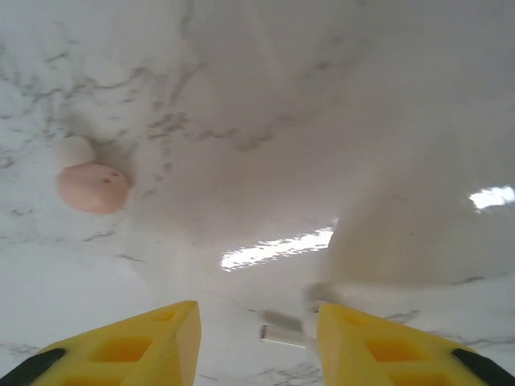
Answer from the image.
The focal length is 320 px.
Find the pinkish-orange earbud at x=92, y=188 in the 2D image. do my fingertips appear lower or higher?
Lower.
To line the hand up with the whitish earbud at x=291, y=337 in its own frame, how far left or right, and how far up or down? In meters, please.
right by 0.011, down by 0.022
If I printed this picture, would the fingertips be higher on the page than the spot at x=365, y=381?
Yes.
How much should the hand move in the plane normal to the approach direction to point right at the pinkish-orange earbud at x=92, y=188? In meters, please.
left by 0.050, up by 0.033
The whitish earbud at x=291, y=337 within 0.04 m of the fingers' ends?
Yes.
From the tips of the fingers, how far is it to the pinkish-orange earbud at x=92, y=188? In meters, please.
0.062
